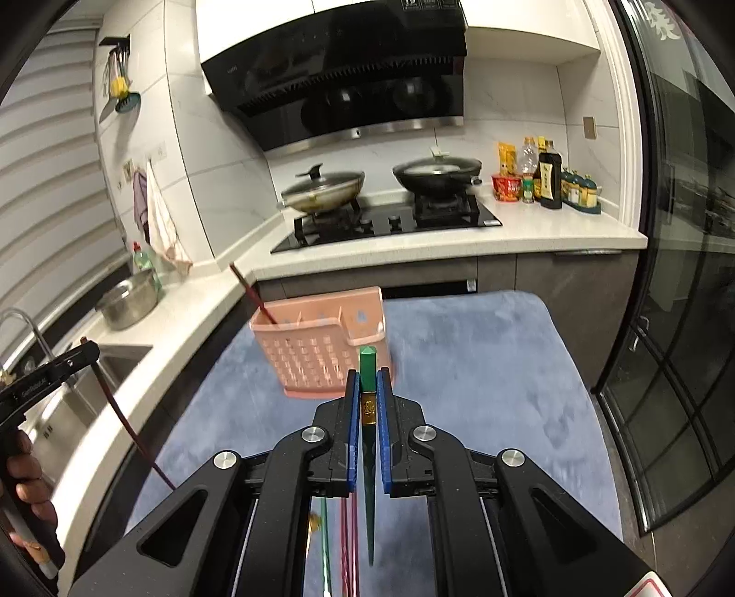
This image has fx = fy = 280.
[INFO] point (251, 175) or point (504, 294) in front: point (504, 294)
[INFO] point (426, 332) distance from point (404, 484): 18.5 in
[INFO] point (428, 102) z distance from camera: 34.5 in
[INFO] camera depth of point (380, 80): 31.7 in
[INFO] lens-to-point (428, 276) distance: 31.3 in
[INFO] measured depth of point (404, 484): 2.4 in
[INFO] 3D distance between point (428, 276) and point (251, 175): 34.5 in
